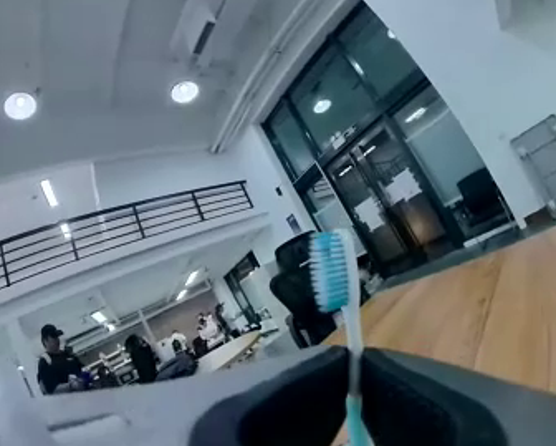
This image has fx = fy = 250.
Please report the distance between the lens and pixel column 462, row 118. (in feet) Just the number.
8.3
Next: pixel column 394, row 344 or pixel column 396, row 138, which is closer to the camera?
pixel column 394, row 344
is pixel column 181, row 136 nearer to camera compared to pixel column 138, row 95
no
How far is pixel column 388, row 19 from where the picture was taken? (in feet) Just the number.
9.5
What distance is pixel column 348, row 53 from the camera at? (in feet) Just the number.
12.8
